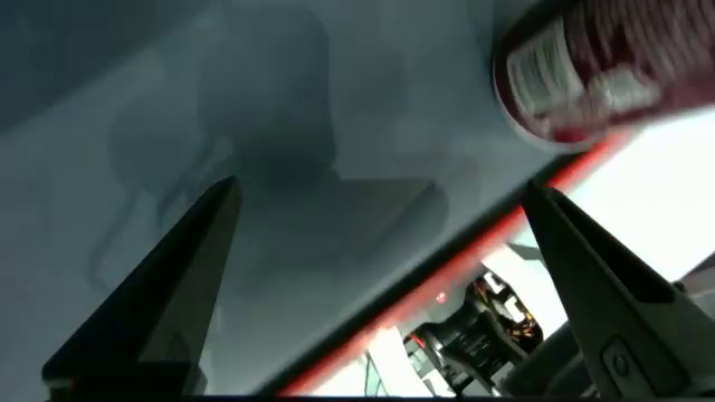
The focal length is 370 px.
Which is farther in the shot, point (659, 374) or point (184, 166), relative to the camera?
point (184, 166)

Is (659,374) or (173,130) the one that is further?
(173,130)

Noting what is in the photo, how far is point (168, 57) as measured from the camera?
6.05 inches

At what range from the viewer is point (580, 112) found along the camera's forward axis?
14.7 centimetres

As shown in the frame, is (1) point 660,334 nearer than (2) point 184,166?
Yes

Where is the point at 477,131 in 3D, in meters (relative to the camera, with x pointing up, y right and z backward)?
(0.035, 0.055, -0.167)

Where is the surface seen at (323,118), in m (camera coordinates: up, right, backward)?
(0.039, -0.015, -0.160)

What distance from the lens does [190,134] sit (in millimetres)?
154

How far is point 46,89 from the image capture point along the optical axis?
148mm

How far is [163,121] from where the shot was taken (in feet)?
0.501

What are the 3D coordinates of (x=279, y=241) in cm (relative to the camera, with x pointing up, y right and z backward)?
(-1.4, -3.3, -15.6)

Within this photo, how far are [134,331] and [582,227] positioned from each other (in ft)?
0.358

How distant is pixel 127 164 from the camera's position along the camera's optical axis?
0.151 meters

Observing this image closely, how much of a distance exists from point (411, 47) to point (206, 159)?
0.337 feet

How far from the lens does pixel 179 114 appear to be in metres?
0.153

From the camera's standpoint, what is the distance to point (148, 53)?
0.153 m

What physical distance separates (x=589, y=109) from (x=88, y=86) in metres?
0.201

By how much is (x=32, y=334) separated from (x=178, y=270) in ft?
0.357

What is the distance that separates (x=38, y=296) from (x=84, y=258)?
0.86 inches

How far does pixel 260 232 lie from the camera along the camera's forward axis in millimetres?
156

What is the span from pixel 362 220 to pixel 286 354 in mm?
65
